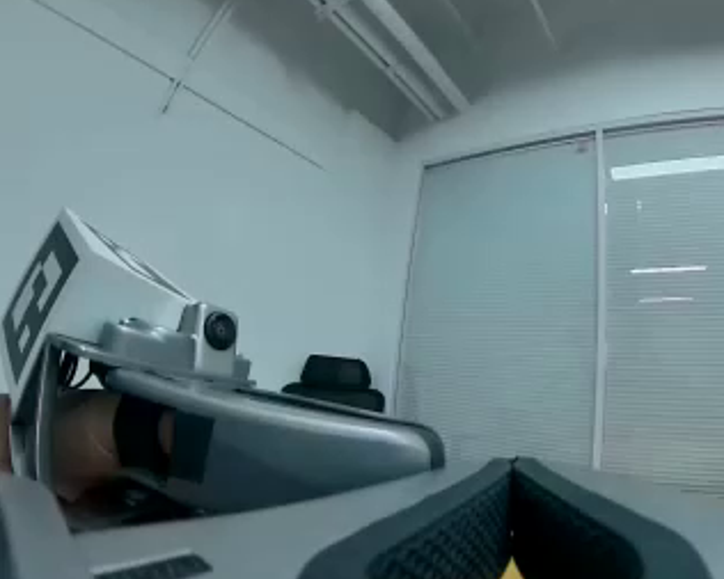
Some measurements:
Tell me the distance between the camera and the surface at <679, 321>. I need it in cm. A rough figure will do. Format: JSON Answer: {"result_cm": 92}
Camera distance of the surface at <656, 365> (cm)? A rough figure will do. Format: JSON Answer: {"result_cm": 96}
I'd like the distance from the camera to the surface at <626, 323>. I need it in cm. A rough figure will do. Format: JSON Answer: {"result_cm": 108}
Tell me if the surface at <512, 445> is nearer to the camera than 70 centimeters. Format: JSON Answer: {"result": false}
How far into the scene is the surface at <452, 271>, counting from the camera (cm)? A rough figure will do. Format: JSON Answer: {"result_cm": 177}
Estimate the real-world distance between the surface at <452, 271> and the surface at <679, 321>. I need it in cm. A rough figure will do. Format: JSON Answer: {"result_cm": 112}
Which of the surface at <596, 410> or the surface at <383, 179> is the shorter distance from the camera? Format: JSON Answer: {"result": "surface at <596, 410>"}
